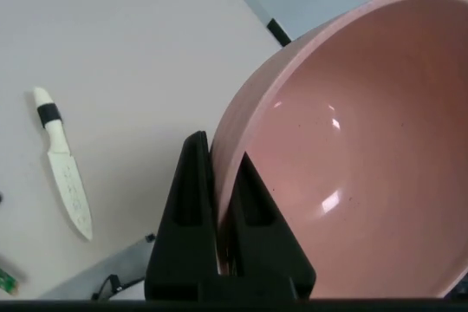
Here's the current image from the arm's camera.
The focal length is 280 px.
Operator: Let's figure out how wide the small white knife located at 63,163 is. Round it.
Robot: approximately 0.03 m
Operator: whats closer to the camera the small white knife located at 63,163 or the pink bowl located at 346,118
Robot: the pink bowl
